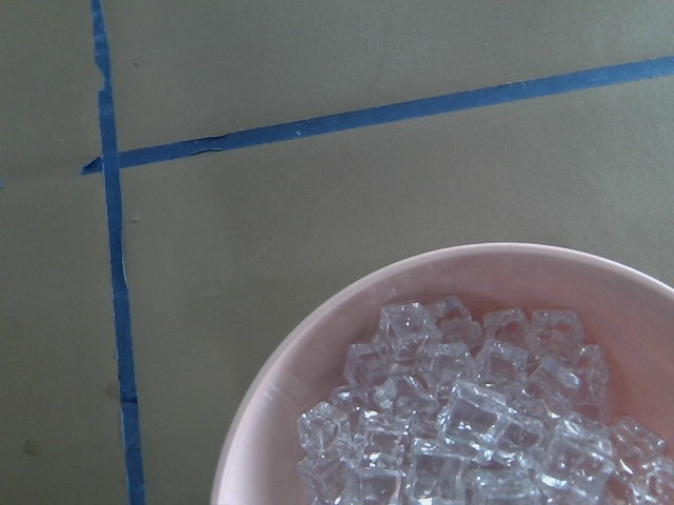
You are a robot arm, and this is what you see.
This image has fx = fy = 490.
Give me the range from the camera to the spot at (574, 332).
Approx. 21.4 centimetres.
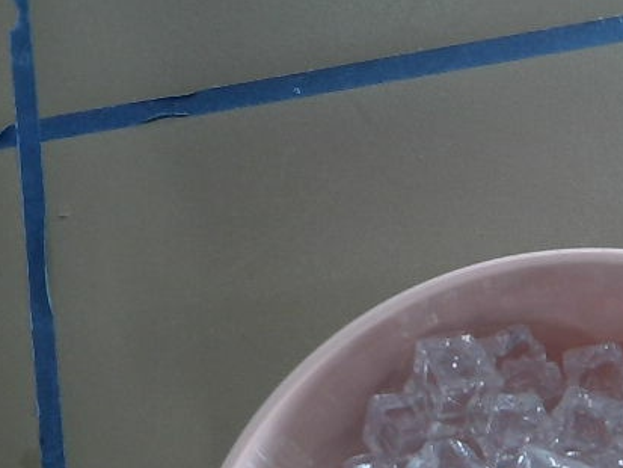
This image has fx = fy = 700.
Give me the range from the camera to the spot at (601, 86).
Approx. 26.7 centimetres.
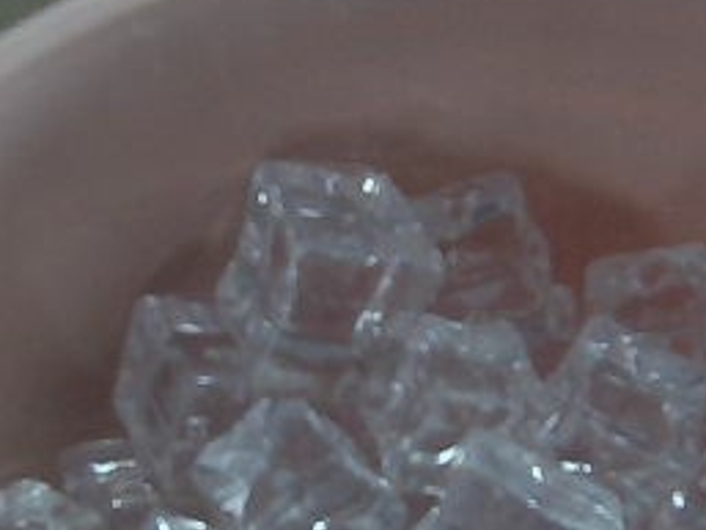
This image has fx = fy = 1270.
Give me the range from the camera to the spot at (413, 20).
Approx. 13.7 centimetres.
